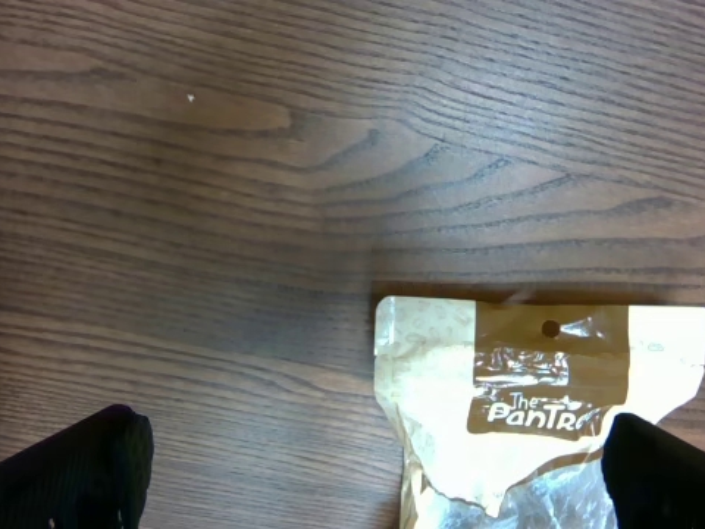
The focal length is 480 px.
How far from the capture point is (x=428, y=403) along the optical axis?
0.715 feet

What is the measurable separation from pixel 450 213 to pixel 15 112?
7.85 inches

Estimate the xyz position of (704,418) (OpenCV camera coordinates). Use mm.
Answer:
(198, 86, 258)

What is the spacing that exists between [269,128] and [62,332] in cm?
14.6

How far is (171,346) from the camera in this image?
0.803 feet

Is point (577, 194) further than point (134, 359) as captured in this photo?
No

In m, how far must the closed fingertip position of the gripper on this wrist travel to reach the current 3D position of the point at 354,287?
0.143

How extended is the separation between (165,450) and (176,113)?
17.6cm

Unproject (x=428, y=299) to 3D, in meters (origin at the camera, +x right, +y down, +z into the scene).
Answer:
(0.036, 0.016, 0.224)

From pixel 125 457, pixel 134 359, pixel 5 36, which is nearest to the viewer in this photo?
pixel 125 457

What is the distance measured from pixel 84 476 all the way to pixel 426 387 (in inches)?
6.23

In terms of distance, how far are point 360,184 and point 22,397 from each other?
206mm

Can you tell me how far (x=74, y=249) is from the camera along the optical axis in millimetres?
231

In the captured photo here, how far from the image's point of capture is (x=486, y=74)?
0.209 metres

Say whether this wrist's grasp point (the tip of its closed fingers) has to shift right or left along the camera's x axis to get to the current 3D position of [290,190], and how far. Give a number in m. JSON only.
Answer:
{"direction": "left", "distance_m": 0.032}

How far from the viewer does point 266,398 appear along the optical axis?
25.3 centimetres

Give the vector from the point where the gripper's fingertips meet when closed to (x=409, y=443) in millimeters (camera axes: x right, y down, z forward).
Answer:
(25, 54, 138)

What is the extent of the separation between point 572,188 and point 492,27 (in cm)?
8.2

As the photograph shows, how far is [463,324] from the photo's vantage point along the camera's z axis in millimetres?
214

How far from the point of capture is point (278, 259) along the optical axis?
23.2cm

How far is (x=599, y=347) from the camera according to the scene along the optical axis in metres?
0.208

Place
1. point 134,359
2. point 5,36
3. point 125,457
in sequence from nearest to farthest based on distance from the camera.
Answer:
point 125,457 < point 5,36 < point 134,359

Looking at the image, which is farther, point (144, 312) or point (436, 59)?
point (144, 312)

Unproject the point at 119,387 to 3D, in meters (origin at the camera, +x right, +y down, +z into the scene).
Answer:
(-0.120, 0.063, 0.251)

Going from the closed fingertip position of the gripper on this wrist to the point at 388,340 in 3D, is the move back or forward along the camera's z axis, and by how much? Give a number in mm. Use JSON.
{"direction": "forward", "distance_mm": 127}

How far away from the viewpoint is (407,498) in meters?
0.262

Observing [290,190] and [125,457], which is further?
[290,190]
